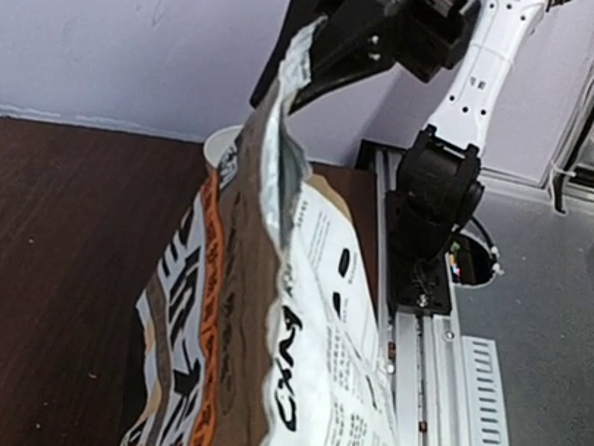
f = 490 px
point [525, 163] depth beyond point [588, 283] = 13.8 cm.
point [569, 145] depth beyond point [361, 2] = 46.4 cm.
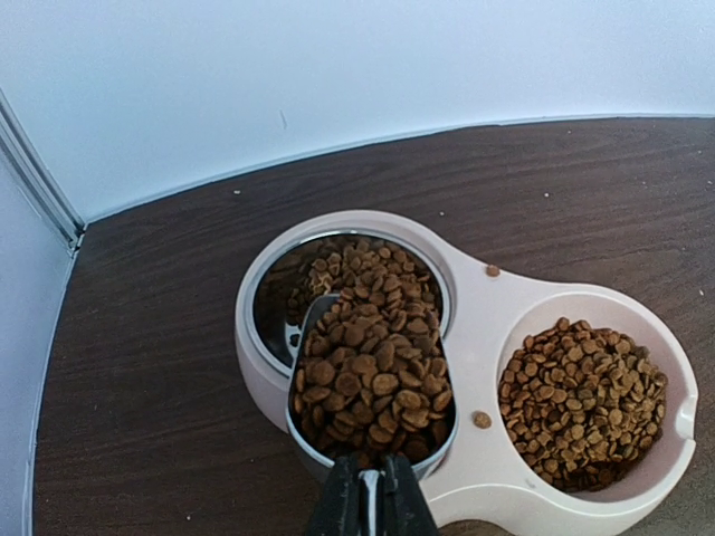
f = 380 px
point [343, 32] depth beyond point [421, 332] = 18.3 cm.
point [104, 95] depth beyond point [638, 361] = 12.4 cm.
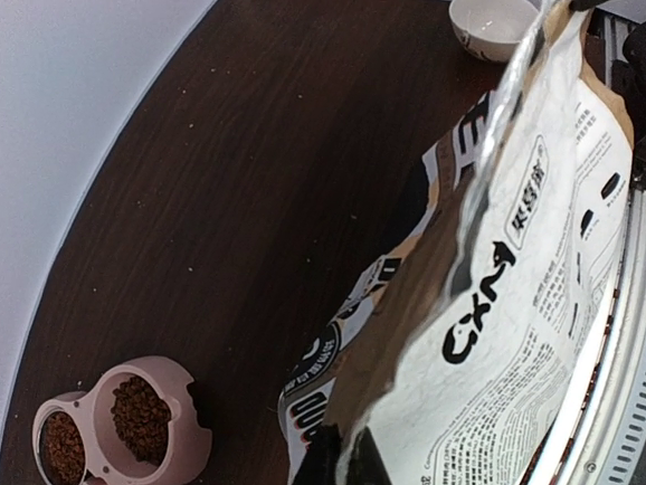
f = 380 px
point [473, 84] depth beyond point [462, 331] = 30.9 cm.
